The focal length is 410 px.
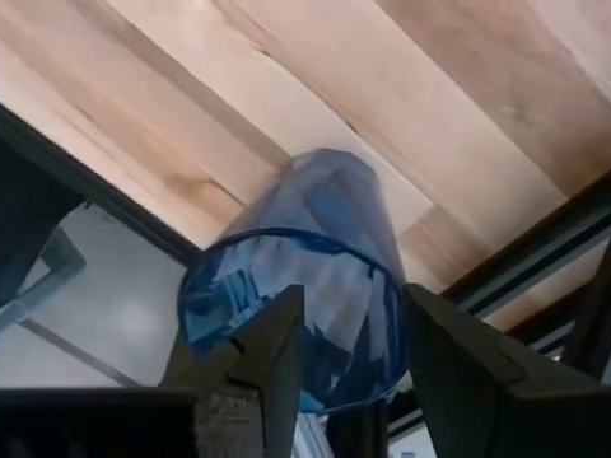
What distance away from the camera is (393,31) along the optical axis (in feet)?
0.637

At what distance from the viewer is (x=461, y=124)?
210 mm

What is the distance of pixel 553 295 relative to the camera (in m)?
0.244

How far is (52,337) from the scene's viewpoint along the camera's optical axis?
1.612 metres

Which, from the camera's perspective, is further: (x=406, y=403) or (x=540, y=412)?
(x=406, y=403)

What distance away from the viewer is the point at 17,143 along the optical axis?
262 mm

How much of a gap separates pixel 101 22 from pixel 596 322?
27.3 centimetres

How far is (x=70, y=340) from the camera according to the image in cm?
160.8

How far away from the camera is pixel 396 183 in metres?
0.234

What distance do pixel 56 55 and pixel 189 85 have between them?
7.7cm

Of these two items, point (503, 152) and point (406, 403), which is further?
point (406, 403)

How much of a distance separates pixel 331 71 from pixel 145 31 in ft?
0.324

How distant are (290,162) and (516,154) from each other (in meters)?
0.121

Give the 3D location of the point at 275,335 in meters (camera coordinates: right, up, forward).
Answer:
(-0.005, -0.019, 0.074)

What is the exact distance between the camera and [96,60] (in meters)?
0.228

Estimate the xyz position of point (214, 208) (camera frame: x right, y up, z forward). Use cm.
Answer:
(-5.8, 1.3, 26.4)

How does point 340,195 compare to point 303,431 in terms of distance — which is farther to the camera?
point 303,431
